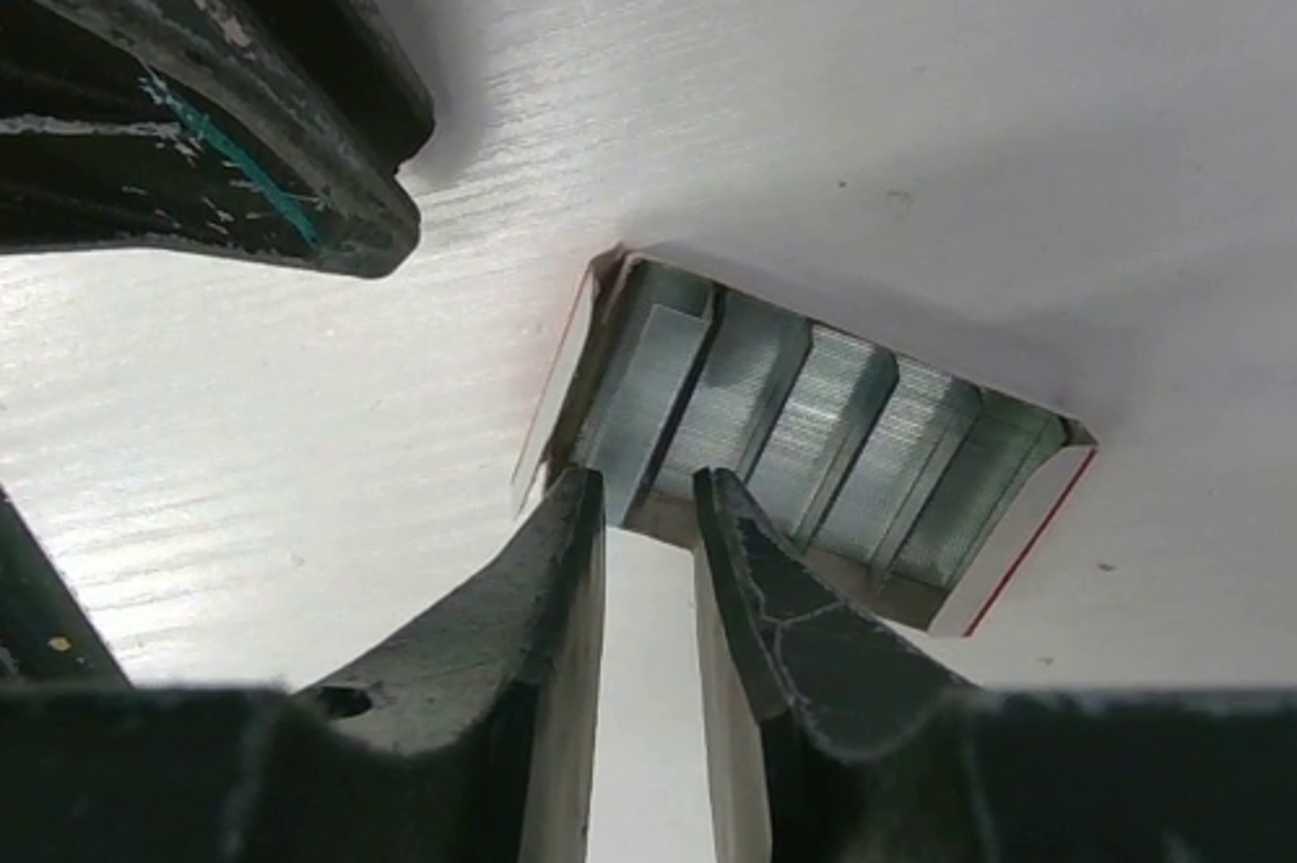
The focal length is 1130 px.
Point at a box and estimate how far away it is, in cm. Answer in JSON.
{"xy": [911, 474], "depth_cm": 15.9}
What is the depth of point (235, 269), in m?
0.161
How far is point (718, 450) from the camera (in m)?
0.158
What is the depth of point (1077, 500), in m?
0.168
